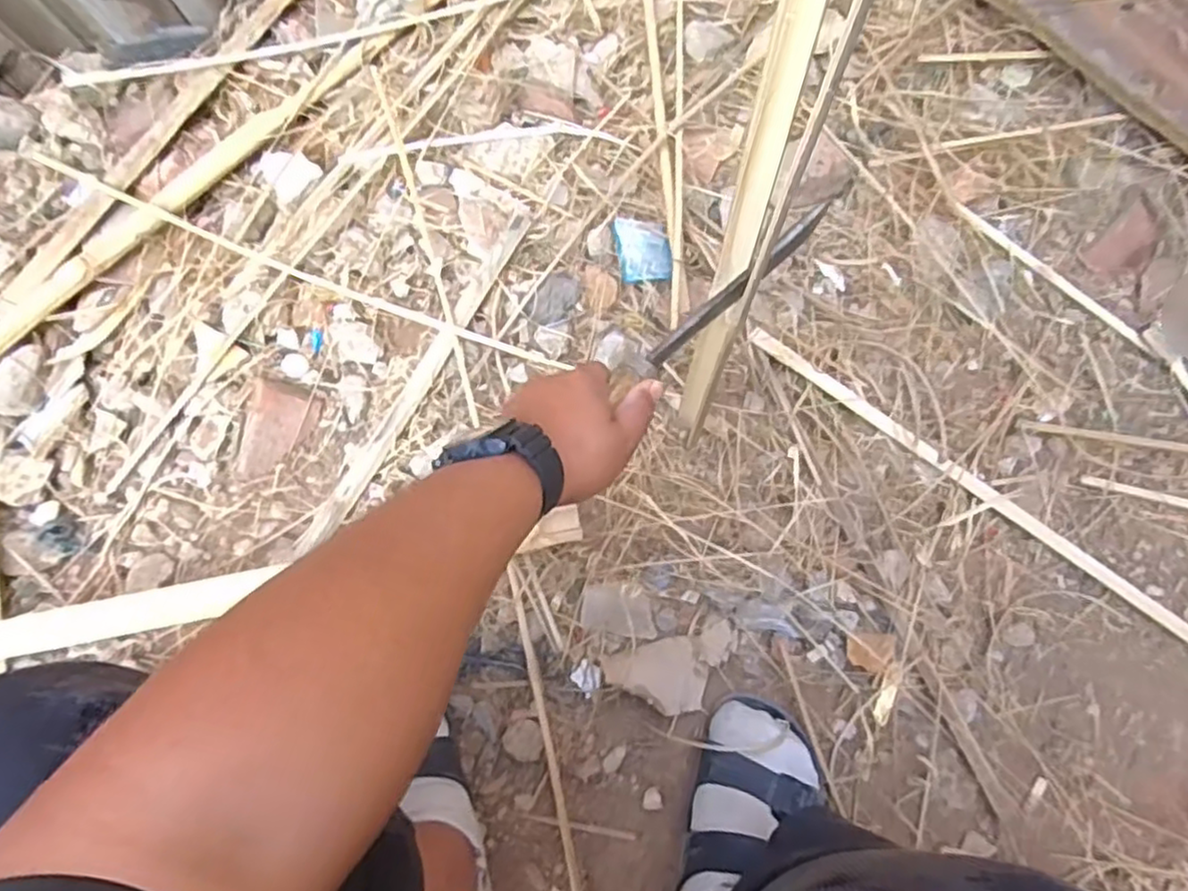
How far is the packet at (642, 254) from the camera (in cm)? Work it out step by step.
Edge pixels: (632, 218), (633, 284)
True span ≈ 7.0 cm
Span in pixels = √((633 − 632)² + (284 − 218)²) = 66 px
Focal length ≈ 700 px
Depth = focal length × true span ÷ span in pixels = 700 × 7.0 ÷ 66 = 74.2 cm
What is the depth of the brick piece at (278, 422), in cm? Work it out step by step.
Edge pixels: (267, 376), (243, 481)
True span ≈ 10.7 cm
Span in pixels = √((267 − 243)² + (481 − 376)²) = 108 px
Depth = focal length × true span ÷ span in pixels = 700 × 10.7 ÷ 108 = 69.4 cm
